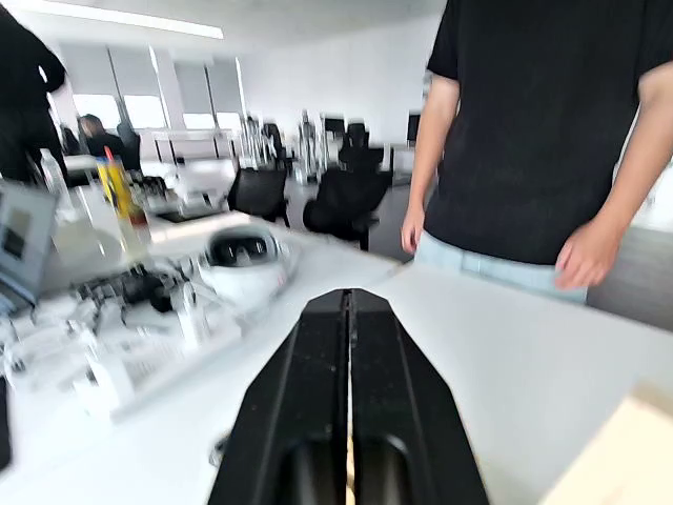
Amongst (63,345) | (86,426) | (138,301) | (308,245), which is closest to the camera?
(86,426)

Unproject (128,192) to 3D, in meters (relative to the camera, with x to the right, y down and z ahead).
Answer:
(-0.835, -0.329, 1.240)

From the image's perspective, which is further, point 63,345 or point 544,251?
point 544,251

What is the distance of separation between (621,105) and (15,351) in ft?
3.591

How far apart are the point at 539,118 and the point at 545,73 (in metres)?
0.074

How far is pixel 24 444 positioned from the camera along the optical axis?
36.9 centimetres

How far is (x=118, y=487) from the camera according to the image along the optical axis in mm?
321

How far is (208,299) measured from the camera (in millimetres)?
665

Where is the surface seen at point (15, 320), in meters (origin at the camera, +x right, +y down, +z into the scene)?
(-0.632, 0.084, 0.606)

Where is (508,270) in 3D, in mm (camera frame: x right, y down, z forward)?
(381, -13, 739)

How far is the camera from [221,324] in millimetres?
543

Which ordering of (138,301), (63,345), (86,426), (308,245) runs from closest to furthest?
1. (86,426)
2. (63,345)
3. (138,301)
4. (308,245)

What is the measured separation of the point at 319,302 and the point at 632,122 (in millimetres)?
784

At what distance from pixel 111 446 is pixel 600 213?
2.715ft

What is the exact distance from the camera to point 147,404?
42.2cm

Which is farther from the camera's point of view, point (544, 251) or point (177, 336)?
point (544, 251)

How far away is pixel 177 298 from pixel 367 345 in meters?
0.710

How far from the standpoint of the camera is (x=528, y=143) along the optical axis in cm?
62.2

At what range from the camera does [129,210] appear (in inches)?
46.90

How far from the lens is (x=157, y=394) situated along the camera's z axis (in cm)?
43.8

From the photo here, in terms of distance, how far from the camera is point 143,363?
458mm

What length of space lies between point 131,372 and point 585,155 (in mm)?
839

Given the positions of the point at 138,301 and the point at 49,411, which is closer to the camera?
the point at 49,411
